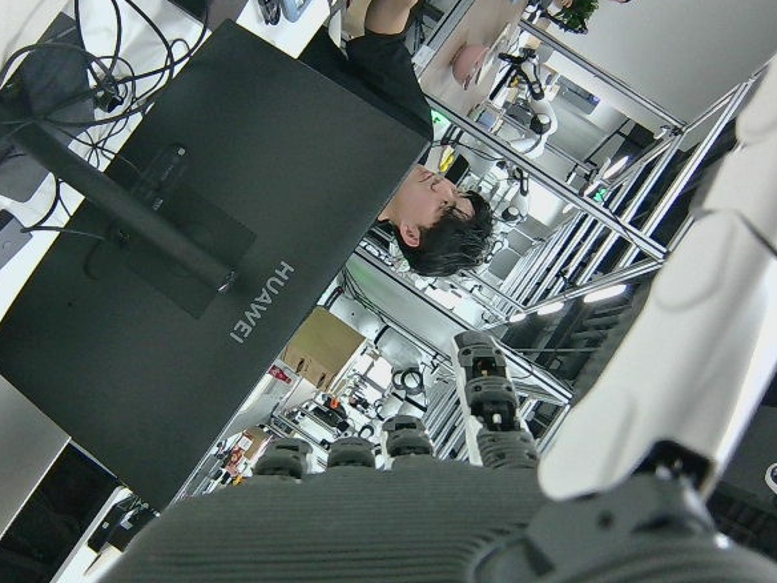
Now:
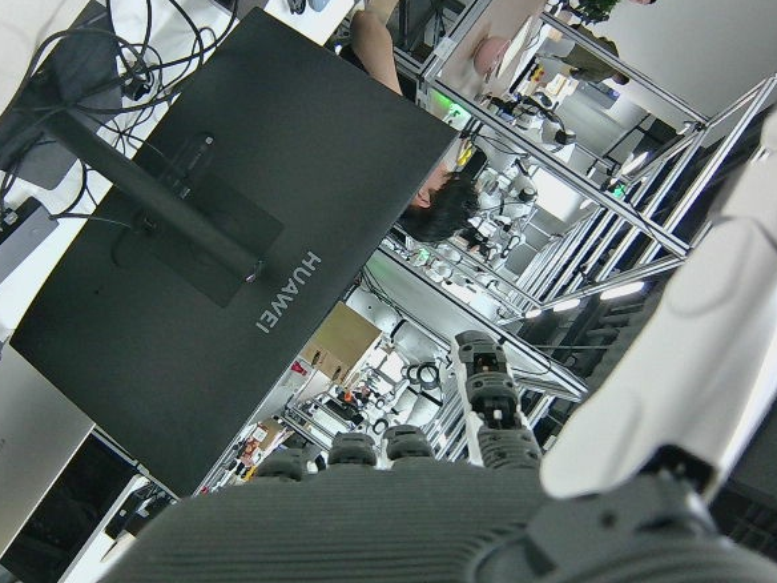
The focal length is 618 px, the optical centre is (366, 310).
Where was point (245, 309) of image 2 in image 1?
[219, 319]
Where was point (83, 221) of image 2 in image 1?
[55, 234]
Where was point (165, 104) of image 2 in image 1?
[139, 115]
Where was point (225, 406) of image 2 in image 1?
[200, 416]
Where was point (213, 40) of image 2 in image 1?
[187, 51]
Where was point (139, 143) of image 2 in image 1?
[111, 155]
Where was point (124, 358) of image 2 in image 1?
[99, 369]
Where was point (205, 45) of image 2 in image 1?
[177, 57]
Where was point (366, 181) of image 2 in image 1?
[338, 190]
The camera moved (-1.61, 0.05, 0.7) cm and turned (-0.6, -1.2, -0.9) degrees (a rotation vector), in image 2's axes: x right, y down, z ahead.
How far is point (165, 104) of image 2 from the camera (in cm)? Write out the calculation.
Match in image 1: (139, 115)
Lens distortion: small
With the camera's turn undone = (139, 115) rotated by (0.6, 1.2, 0.9) degrees = (156, 106)
Parallax in x = 156 - 165 = -9 px, too small to triangulate
Depth ≈ 78.5 cm
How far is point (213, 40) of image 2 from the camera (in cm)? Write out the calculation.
Match in image 1: (187, 51)
Lens distortion: small
With the camera's turn undone = (187, 51) rotated by (0.6, 1.2, 0.9) degrees = (204, 42)
Parallax in x = 204 - 213 = -9 px, too small to triangulate
Depth ≈ 78.5 cm
